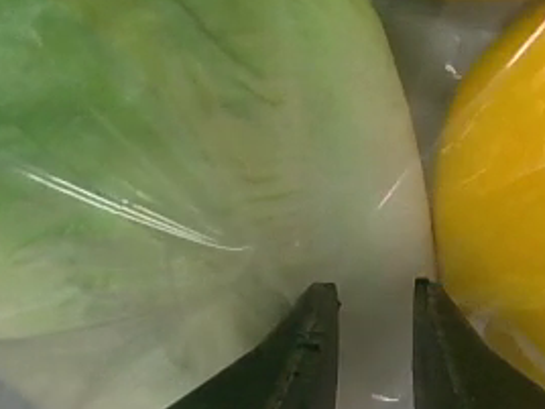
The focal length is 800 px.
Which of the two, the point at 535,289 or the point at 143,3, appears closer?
the point at 535,289

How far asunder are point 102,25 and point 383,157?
6.6cm

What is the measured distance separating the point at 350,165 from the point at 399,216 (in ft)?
0.049

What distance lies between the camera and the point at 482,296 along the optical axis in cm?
15.5

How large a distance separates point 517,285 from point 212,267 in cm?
6.6

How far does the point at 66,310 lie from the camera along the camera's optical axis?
18.5 cm

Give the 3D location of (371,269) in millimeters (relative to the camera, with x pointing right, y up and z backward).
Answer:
(21, -14, -170)

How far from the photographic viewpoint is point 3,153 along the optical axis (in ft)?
0.598

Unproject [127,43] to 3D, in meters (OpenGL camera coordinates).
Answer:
(-0.030, 0.034, -0.175)

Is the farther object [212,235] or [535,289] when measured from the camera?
[212,235]

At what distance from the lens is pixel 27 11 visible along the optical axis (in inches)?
7.02

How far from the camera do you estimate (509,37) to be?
155mm

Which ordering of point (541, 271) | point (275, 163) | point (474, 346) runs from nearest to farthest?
point (474, 346) → point (541, 271) → point (275, 163)

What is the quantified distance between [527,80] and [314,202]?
5.2 cm

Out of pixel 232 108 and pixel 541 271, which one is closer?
pixel 541 271

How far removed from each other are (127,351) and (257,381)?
0.306 ft

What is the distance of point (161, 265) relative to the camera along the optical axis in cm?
18.0

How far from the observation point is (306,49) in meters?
0.168

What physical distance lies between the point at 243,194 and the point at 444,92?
55 mm

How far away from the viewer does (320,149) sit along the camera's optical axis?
6.67 inches

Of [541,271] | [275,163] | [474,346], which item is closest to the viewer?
[474,346]

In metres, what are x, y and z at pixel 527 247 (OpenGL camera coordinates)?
(0.049, -0.008, -0.148)

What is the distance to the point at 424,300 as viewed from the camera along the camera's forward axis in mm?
129
